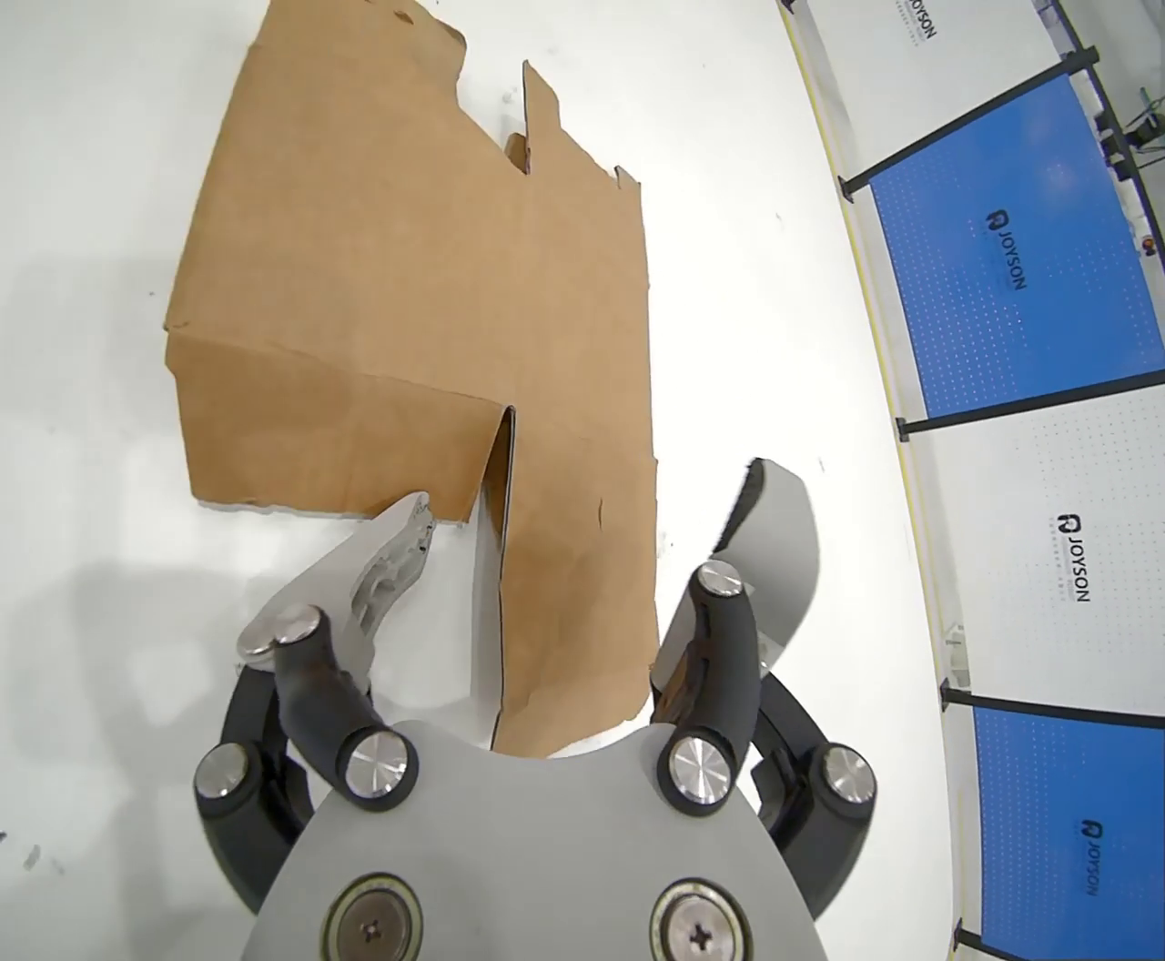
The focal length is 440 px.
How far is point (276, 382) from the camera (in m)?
0.11
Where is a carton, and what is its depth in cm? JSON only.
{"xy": [410, 274], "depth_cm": 13.0}
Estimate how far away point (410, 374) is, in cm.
12.5
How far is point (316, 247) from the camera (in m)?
0.12
